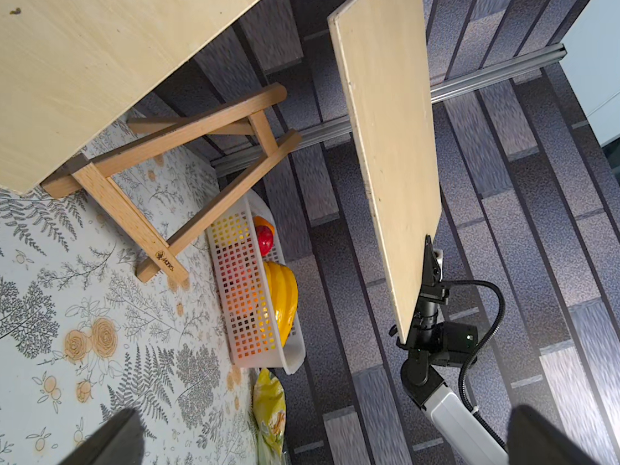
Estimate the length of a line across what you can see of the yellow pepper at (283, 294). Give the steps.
True size ≈ 13.6 cm
Edge pixels: (277, 263), (291, 327)
Apparent size = √((291 - 277)² + (327 - 263)²) = 66 px
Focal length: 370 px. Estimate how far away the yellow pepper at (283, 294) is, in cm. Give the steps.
Distance from the camera = focal length × true size / apparent size = 370 × 13.6 / 66 = 76.2 cm
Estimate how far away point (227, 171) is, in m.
0.98
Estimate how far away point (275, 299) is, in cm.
79.1
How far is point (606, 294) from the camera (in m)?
0.85
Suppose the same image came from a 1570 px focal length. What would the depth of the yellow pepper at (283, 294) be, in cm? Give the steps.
Distance from the camera = focal length × true size / apparent size = 1570 × 13.6 / 66 = 323.5 cm
